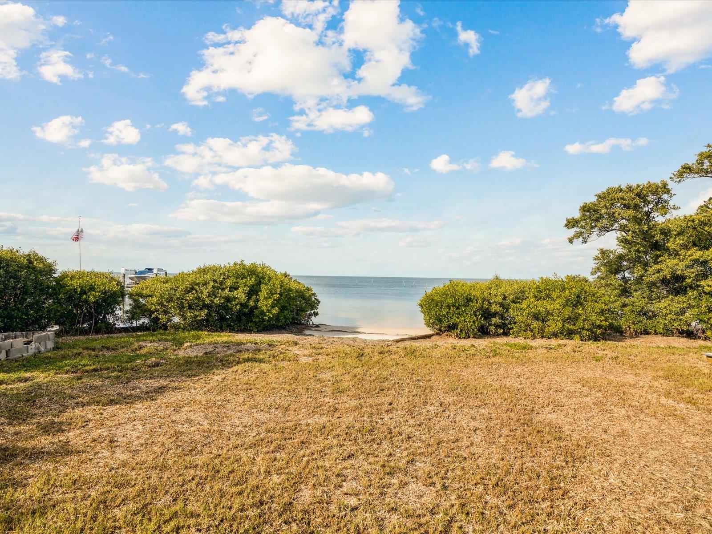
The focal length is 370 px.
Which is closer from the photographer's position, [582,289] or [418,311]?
[582,289]

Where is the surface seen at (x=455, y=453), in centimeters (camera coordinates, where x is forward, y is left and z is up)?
(486, -129, -243)

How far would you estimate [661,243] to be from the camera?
49.2 ft

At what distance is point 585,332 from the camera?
1302 centimetres

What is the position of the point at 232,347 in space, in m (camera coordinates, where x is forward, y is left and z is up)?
(11.29, 3.72, -2.43)

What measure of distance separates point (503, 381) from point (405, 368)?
88.9 inches

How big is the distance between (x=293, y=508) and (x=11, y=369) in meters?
8.74

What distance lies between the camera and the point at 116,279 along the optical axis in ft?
47.3

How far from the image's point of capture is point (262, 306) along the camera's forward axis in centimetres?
1432

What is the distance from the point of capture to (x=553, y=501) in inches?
154

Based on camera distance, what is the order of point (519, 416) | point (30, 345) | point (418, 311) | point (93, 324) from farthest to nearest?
point (418, 311) → point (93, 324) → point (30, 345) → point (519, 416)

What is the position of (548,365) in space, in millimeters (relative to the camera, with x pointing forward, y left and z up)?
(9766, -5023, -2567)

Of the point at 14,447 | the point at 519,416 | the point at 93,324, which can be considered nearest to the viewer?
the point at 14,447

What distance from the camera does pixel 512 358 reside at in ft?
34.4

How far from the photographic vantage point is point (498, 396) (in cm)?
718

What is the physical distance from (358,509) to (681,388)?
7.94 metres

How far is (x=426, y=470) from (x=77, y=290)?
13.5 meters

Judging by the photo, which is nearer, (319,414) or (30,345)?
(319,414)

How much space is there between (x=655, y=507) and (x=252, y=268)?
46.7ft

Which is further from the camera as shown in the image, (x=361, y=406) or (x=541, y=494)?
(x=361, y=406)

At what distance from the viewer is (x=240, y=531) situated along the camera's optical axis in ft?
11.1

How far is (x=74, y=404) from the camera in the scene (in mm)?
6359

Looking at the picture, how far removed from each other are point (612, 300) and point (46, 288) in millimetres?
20684
